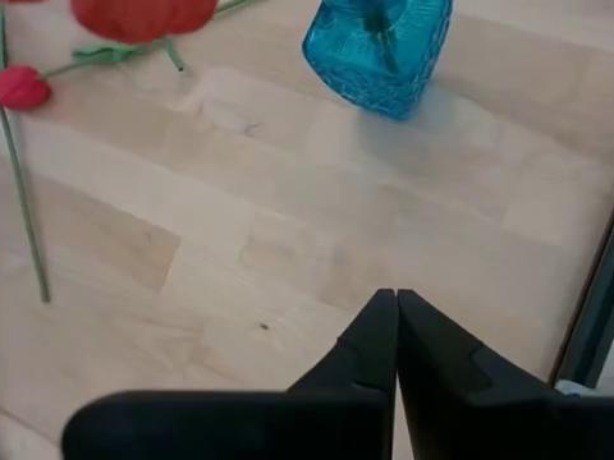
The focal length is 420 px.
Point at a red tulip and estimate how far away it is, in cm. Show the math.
Pixel: (19, 91)
Edge pixels: (19, 65), (19, 109)
Span in the image = 109 - 65 = 44 px
True span ≈ 3.6 cm
Distance from the camera = focal length × true span / span in the image = 420 × 3.6 / 44 = 34.4 cm
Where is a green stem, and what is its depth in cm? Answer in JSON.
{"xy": [3, 115], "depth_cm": 37.9}
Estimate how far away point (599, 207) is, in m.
0.276
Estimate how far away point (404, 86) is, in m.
0.230
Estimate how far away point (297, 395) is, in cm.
3.6
